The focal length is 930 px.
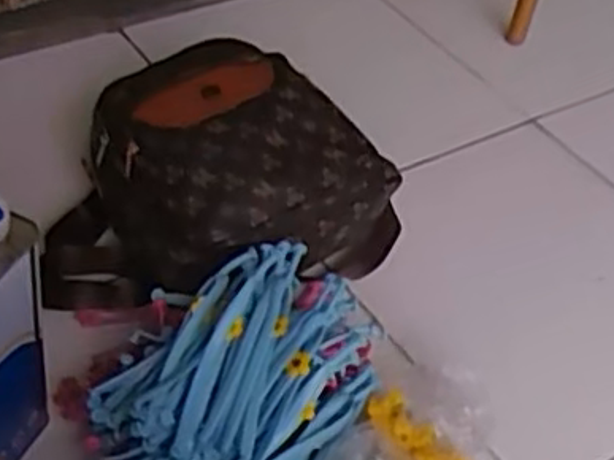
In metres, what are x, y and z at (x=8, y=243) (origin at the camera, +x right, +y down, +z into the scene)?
(-0.205, 0.009, 0.622)

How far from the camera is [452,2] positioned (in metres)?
1.438

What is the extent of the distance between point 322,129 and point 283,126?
4.1 centimetres

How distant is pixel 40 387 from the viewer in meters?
0.762

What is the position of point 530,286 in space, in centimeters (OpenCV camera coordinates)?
(23.4, 5.9, 100.9)

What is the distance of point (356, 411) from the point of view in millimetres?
806

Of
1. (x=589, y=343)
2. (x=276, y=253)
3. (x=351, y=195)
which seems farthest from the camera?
(x=589, y=343)

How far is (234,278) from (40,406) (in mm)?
198

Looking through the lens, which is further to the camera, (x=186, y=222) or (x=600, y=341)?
(x=600, y=341)

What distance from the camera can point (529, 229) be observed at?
3.506 ft

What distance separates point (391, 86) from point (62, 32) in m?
0.413

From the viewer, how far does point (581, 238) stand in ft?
3.538

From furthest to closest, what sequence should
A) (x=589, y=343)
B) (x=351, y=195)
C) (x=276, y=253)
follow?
(x=589, y=343) → (x=351, y=195) → (x=276, y=253)

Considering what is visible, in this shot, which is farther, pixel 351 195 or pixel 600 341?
pixel 600 341

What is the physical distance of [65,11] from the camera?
1.116m

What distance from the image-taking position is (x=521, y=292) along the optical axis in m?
1.000

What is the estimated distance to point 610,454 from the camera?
0.881 metres

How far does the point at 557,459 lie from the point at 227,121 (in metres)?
0.426

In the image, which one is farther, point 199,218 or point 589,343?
point 589,343

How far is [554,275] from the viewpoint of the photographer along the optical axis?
1.026 m

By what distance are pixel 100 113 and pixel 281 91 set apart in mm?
189

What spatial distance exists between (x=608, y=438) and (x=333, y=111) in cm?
39.6

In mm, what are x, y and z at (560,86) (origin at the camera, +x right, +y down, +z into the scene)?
(330, -189, 1246)
